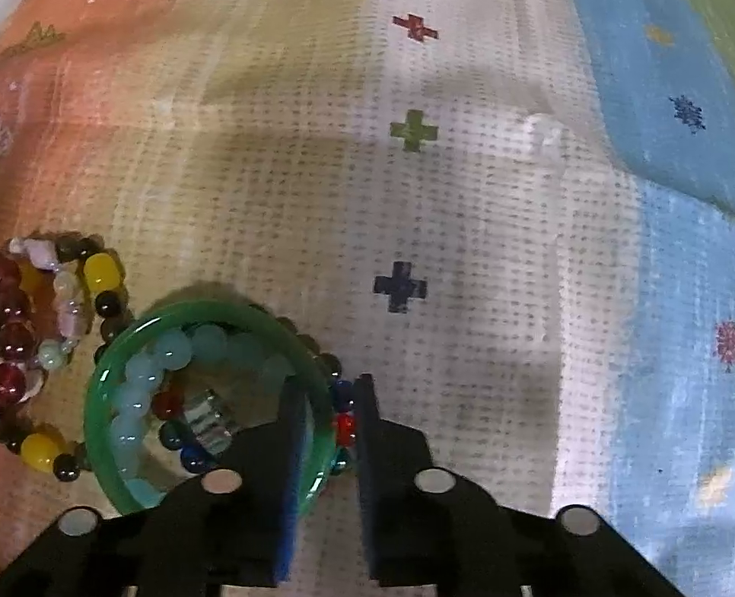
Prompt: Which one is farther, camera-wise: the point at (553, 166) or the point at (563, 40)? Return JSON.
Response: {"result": "point at (563, 40)"}

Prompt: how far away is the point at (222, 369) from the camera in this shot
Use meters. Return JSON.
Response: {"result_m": 0.14}

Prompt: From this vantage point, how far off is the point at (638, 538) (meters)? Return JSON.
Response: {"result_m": 0.13}

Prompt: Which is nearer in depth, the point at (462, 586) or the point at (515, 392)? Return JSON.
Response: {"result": "point at (462, 586)"}

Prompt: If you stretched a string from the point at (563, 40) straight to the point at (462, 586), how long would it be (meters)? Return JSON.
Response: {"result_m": 0.22}

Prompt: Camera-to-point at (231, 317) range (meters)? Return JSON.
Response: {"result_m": 0.13}

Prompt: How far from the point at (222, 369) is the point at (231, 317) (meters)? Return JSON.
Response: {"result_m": 0.02}

